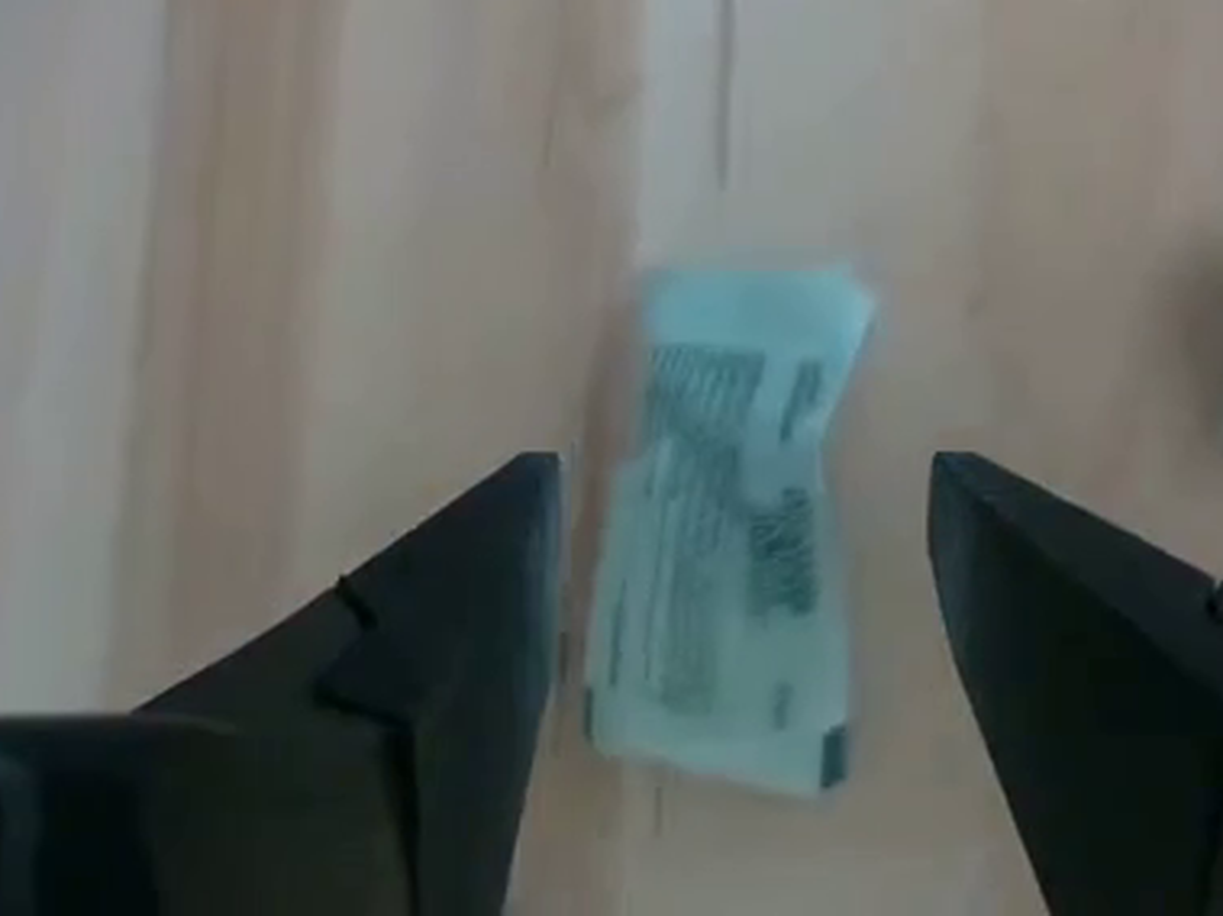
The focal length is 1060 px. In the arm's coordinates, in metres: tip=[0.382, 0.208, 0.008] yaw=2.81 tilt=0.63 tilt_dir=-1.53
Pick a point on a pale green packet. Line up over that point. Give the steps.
Pale green packet: at (721, 678)
Where the gripper would land: (777, 511)
Error right in the picture ≈ -0.007 m
Error up in the picture ≈ -0.018 m
Picture right, in the arm's axes = (cos(yaw), sin(yaw)) = (cos(2.81), sin(2.81)) = (-0.946, 0.326)
Picture up, in the arm's axes = (-sin(yaw), cos(yaw)) = (-0.326, -0.946)
Move = error right · picture right + error up · picture up = -0.007 · (-0.946, 0.326) + (-0.018) · (-0.326, -0.946) = (0.012, 0.015) m
New position = tip + move = (0.382, 0.208) + (0.012, 0.015) = (0.394, 0.223) m
Length of the move = √(0.012² + 0.015²) = 0.019 m
Lined up before moving (within 0.02 m)? 0.019 < 0.02, so yes
